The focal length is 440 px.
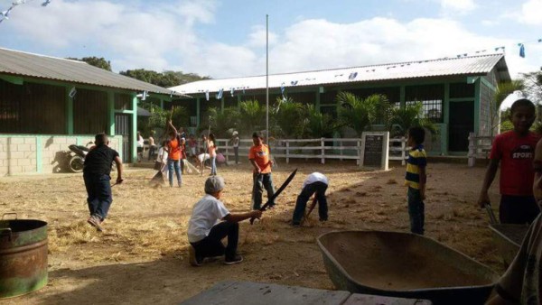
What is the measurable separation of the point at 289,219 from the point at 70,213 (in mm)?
4203

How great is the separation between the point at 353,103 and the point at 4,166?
1339 cm

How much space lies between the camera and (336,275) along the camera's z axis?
3094 mm

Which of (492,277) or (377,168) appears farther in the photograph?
(377,168)

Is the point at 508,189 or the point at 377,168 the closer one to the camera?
the point at 508,189

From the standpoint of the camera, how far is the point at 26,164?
1548cm

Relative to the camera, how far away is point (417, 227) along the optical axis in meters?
5.66

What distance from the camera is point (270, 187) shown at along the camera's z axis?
8.62 meters

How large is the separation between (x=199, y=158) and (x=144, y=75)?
35824mm

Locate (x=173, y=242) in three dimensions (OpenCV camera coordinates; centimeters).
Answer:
(-137, 127, 622)

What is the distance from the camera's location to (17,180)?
1365 cm

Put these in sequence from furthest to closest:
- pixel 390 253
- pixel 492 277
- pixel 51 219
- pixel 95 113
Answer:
pixel 95 113
pixel 51 219
pixel 390 253
pixel 492 277

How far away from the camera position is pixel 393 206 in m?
8.91

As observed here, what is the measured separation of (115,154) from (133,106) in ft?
45.3

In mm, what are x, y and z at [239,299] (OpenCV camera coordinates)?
(-145, 681, 2041)

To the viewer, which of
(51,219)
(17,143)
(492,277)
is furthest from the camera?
(17,143)

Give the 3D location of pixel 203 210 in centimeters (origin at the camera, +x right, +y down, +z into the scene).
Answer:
(-78, 68, 511)

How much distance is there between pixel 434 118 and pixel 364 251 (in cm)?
1782

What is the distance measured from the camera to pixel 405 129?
18.3 m

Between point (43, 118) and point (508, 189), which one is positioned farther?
point (43, 118)

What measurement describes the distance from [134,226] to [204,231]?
260 cm

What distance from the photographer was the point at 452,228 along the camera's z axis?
6.84 meters

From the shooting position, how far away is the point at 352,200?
31.2 feet
